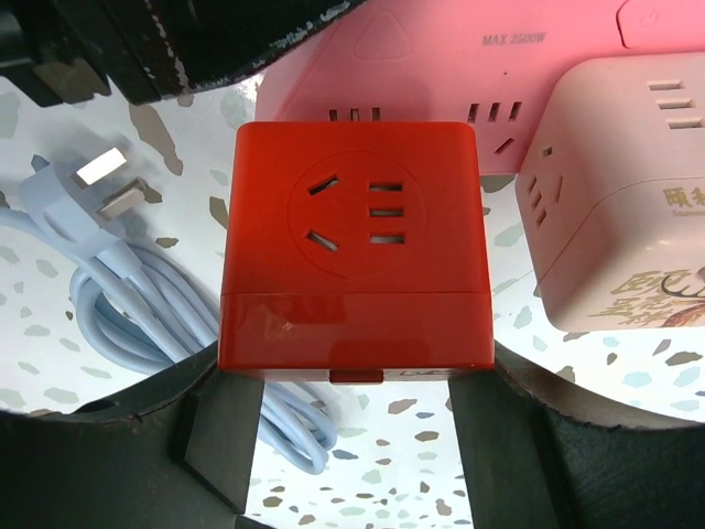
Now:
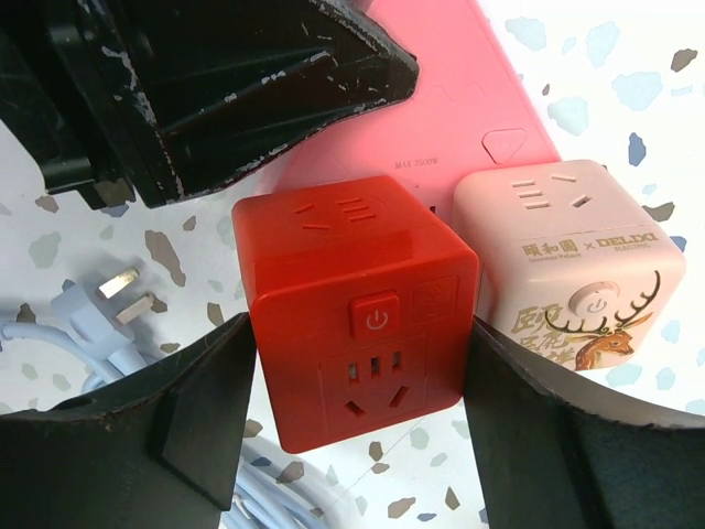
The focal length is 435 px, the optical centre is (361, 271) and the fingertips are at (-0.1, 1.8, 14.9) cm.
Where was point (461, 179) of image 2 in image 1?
[568, 68]
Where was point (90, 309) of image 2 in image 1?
[69, 203]
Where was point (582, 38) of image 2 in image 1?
out of view
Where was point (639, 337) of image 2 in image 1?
out of view
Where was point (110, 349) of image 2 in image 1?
[98, 248]
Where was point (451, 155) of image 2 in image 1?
[565, 31]
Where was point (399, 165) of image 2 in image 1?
[488, 41]
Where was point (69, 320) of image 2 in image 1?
[45, 216]
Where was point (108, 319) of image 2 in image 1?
[92, 215]
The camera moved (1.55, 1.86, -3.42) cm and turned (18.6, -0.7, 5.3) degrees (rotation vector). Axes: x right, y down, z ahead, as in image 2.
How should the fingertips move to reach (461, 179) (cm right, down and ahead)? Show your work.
Match in image 1: (568, 68)
Lens distortion: small
With the camera's turn undone = (568, 68) rotated by (-18.6, 0.7, -5.3) degrees = (543, 205)
Disparity in x = 543 − 461 = 82 px
Pixels from centre = 543 − 361 = 182 px
Depth = (focal length × move right − pixels from centre × move ahead) ÷ disparity = (435 × 1.55 − 182 × (-3.42)) ÷ 82 = (674.25 − (-622.44)) ÷ 82 = 1296.69 ÷ 82 = 15.8 cm
Right of the camera = (x − centre x) × depth ÷ focal length = (461 − 361) × 15.8 ÷ 435 = 3.6 cm
Down from the camera = (y − centre y) × depth ÷ focal length = (179 − 271) × 15.8 ÷ 435 = -3.3 cm
From the fingertips = (right, down, depth) − fingertips = (3.6, -3.3, 15.8) − (-0.1, 1.8, 14.9) = (3.7, -5.1, 0.9) cm
Between the fingers? no
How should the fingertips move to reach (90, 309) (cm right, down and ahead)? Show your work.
Match in image 1: (69, 203)
Lens distortion: small
With the camera's turn undone = (69, 203) rotated by (-18.6, 0.7, -5.3) degrees = (75, 373)
Disparity in y = 373 − 309 = 64 px
Pixels from centre = 373 − 271 = 102 px
Depth = (focal length × move down − pixels from centre × move ahead) ÷ disparity = (435 × 1.86 − 102 × (-3.42)) ÷ 64 = (809.1 − (-348.84)) ÷ 64 = 1157.94 ÷ 64 = 18.1 cm
Right of the camera = (x − centre x) × depth ÷ focal length = (90 − 361) × 18.1 ÷ 435 = -11.3 cm
Down from the camera = (y − centre y) × depth ÷ focal length = (309 − 271) × 18.1 ÷ 435 = 1.6 cm
From the fingertips = (right, down, depth) − fingertips = (-11.3, 1.6, 18.1) − (-0.1, 1.8, 14.9) = (-11.2, -0.2, 3.2) cm
Between the fingers? no
